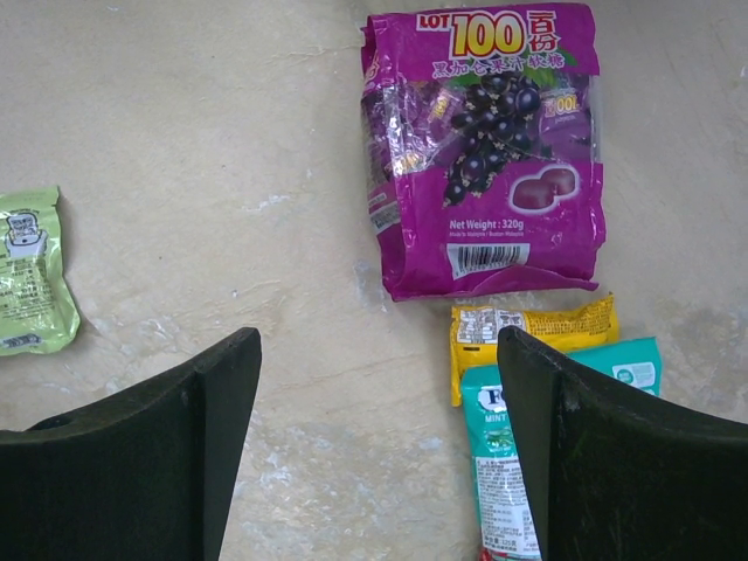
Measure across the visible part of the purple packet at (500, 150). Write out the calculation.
Real span ~ 12.7 cm
Edge pixels: (372, 157), (596, 145)
Span in the image = sqrt((596 - 372)**2 + (157 - 145)**2) = 224 px
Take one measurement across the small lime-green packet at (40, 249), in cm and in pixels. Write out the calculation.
Real span ~ 9.6 cm
Edge pixels: (40, 191), (40, 353)
Span in the image = 353 - 191 = 162 px
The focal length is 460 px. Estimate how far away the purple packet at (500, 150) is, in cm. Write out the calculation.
Distance = focal length * real span / span in the image = 460 * 12.7 / 224 = 26.1 cm
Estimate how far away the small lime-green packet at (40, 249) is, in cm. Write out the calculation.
Distance = focal length * real span / span in the image = 460 * 9.6 / 162 = 27.3 cm
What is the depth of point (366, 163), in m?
0.292
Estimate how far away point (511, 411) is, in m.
0.135
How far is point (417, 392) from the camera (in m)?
0.303
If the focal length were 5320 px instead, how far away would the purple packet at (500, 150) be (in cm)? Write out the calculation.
Distance = focal length * real span / span in the image = 5320 * 12.7 / 224 = 301.6 cm
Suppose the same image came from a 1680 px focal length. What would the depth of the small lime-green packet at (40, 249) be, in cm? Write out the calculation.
Distance = focal length * real span / span in the image = 1680 * 9.6 / 162 = 99.6 cm
